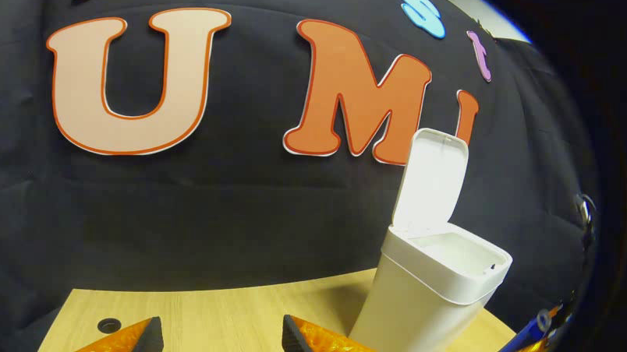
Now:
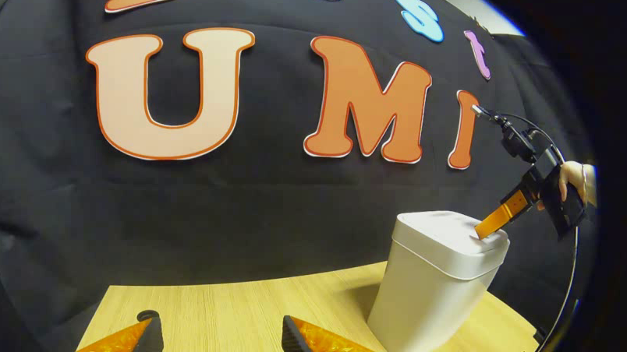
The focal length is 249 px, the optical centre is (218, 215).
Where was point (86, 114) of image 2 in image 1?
[44, 104]
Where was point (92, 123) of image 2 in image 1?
[48, 114]
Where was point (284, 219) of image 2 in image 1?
[258, 224]
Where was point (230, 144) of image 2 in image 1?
[198, 138]
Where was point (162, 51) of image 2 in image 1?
[125, 33]
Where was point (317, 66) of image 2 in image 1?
[303, 52]
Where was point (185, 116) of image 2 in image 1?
[146, 105]
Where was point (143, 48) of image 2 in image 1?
[105, 31]
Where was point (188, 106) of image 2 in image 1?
[150, 94]
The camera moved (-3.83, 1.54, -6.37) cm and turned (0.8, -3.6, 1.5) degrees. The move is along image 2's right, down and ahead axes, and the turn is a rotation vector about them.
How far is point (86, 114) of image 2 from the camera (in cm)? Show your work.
Match in image 1: (44, 104)
Lens distortion: too large to triangulate
Estimated depth ≈ 42.8 cm
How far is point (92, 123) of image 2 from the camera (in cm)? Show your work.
Match in image 1: (48, 114)
Lens distortion: too large to triangulate
Estimated depth ≈ 43.8 cm
